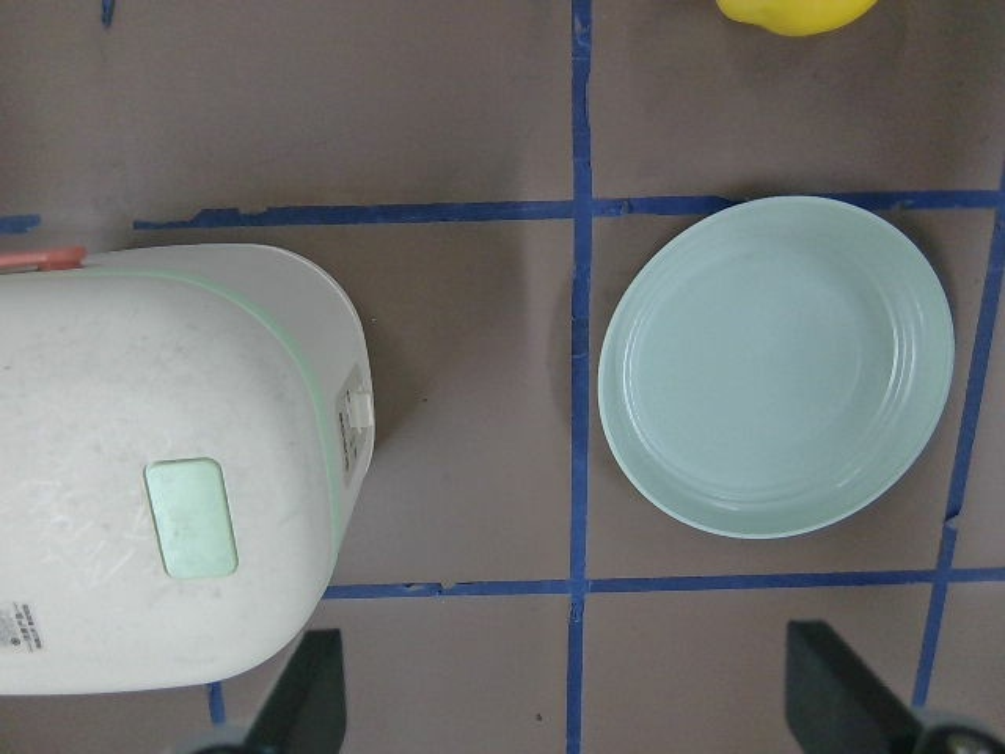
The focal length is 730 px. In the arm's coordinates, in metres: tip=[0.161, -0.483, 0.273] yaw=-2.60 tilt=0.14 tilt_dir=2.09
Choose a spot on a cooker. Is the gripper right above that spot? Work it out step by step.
Cooker: at (173, 409)
Spot straight below the gripper: (528, 369)
Gap right in the picture ≈ -0.123 m
Gap up in the picture ≈ 0.031 m, after correcting for the viewing angle (in raw pixels, the point is below the landing spot)
Picture right, in the arm's axes = (cos(yaw), sin(yaw)) = (cos(-2.60), sin(-2.60)) = (-0.857, -0.516)
Picture up, in the arm's axes = (-sin(yaw), cos(yaw)) = (0.516, -0.857)
Move = gap right × picture right + gap up × picture up = -0.123 × (-0.857, -0.516) + 0.031 × (0.516, -0.857) = (0.121, 0.037) m
New position = tip + move = (0.161, -0.483) + (0.121, 0.037) = (0.282, -0.446) m
Distance to move = √(0.121² + 0.037²) = 0.127 m
Lined up (within 0.02 m)? 0.127 ≥ 0.02, so no
